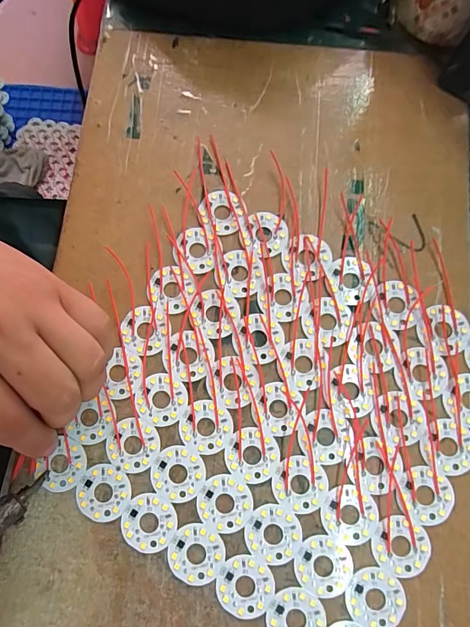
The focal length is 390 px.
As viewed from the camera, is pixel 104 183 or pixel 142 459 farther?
pixel 104 183

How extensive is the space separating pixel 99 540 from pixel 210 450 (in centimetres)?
7.9

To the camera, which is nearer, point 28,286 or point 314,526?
point 28,286

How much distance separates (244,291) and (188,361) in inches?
2.21

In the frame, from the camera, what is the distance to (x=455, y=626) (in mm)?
193

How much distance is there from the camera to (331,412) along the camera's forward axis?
0.735ft

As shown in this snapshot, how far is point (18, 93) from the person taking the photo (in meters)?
0.85

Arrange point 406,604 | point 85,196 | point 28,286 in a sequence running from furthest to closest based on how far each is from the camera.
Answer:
point 85,196 → point 406,604 → point 28,286

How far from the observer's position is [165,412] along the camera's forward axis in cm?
21.6

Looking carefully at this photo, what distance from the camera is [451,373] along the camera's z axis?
0.24 metres

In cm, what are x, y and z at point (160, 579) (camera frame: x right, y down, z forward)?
(-4.2, 14.6, 18.7)

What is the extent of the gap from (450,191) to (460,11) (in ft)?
0.39

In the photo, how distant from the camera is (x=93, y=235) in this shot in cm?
25.1

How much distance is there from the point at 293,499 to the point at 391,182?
212 mm

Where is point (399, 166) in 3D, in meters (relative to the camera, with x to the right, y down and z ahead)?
(0.105, -0.092, 0.286)

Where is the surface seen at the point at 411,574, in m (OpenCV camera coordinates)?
(0.092, 0.141, 0.198)

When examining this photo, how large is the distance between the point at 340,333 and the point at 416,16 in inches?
9.27

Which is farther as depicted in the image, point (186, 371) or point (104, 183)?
point (104, 183)

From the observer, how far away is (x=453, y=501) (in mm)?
213

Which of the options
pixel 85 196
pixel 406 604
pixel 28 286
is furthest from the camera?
pixel 85 196

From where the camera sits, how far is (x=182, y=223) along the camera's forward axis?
25.9 centimetres

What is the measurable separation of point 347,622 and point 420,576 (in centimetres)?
4.6

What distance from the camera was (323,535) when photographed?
0.20m
